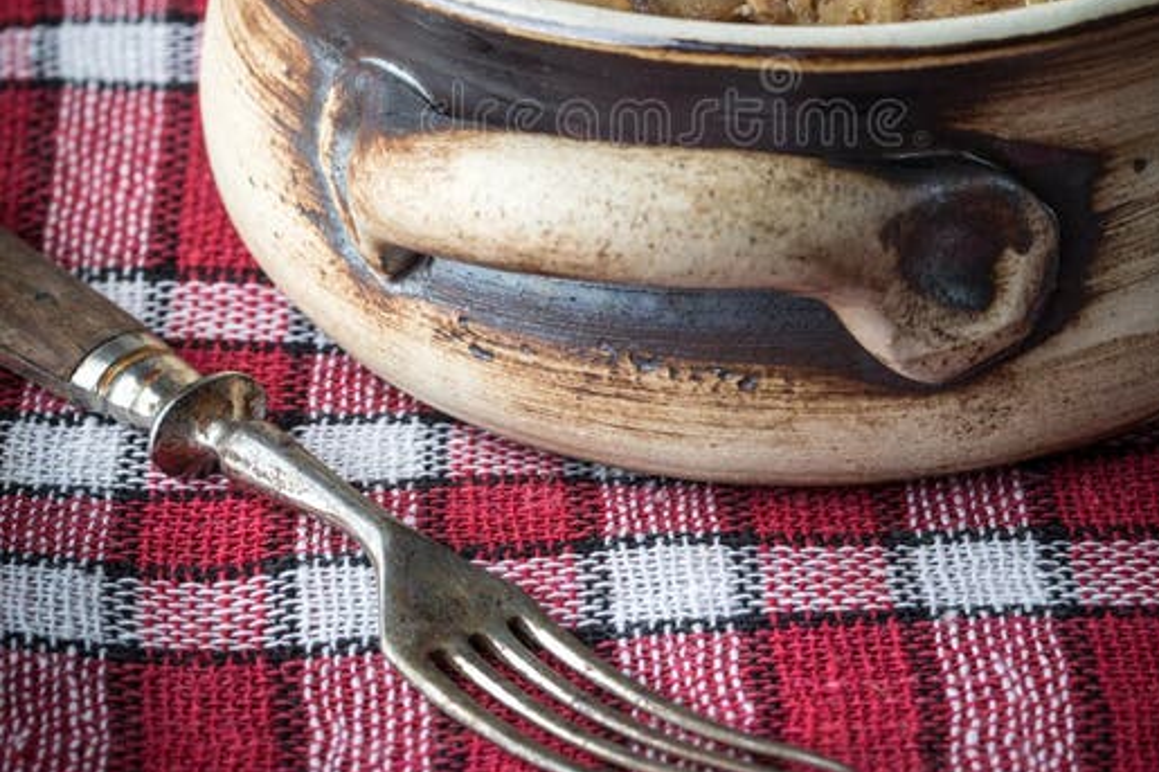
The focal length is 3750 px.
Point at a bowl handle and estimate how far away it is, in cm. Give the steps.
Position in the image: (705, 223)
Endpoints: (320, 156), (1049, 277)
Apparent size = sqrt((1049 - 320)^2 + (277 - 156)^2) = 739 px
Real size ≈ 9.0 cm
Depth = focal length * real size / apparent size = 3750 * 9.0 / 739 = 45.7 cm
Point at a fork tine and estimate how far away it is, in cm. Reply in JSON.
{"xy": [538, 752], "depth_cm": 44.2}
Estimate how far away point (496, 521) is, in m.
0.486
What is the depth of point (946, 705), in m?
0.460
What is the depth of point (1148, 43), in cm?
45.4
